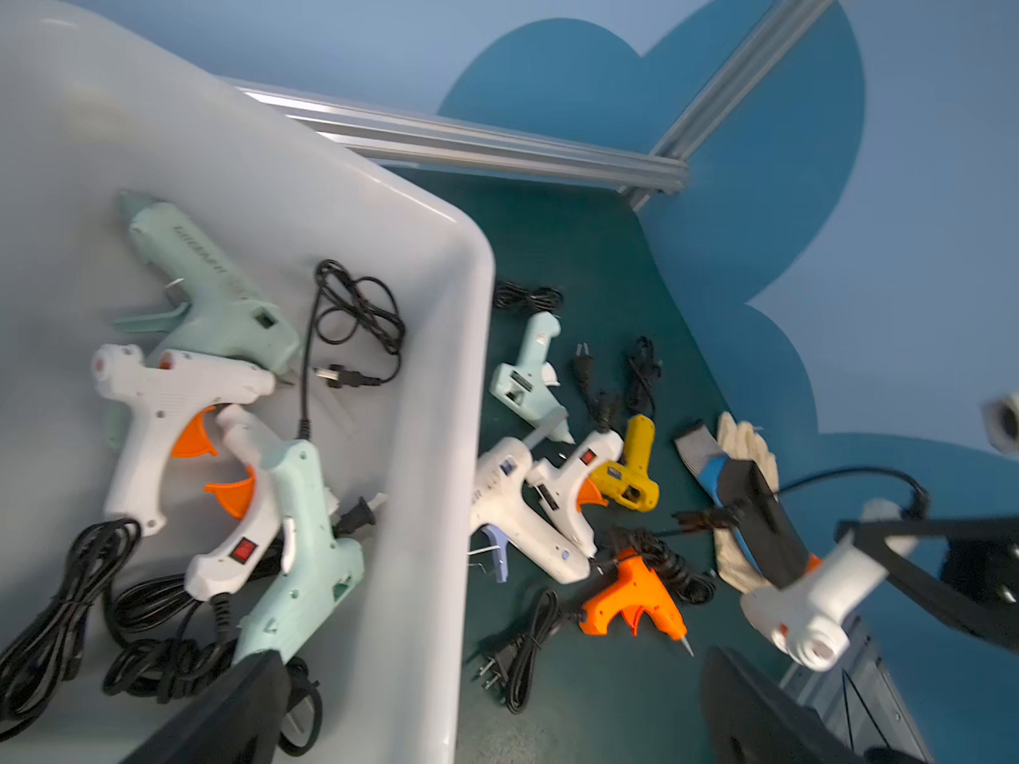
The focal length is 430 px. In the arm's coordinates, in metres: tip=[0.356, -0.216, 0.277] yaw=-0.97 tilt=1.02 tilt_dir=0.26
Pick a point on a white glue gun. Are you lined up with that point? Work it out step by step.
White glue gun: pixel (823, 596)
Spot straight below the gripper: (322, 646)
Error right in the picture ~ 0.254 m
Error up in the picture ~ 0.024 m
Picture right, in the arm's axes = (cos(yaw), sin(yaw)) = (cos(-0.97), sin(-0.97)) = (0.565, -0.825)
Picture up, in the arm's axes = (-sin(yaw), cos(yaw)) = (0.825, 0.565)
Move = error right * picture right + error up * picture up = 0.254 * (0.565, -0.825) + 0.024 * (0.825, 0.565) = (0.163, -0.196) m
New position = tip + move = (0.356, -0.216) + (0.163, -0.196) = (0.519, -0.412) m
Distance to move = sqrt(0.163**2 + (-0.196)**2) = 0.255 m
Lined up (within 0.02 m)? 0.255 >= 0.02, so no
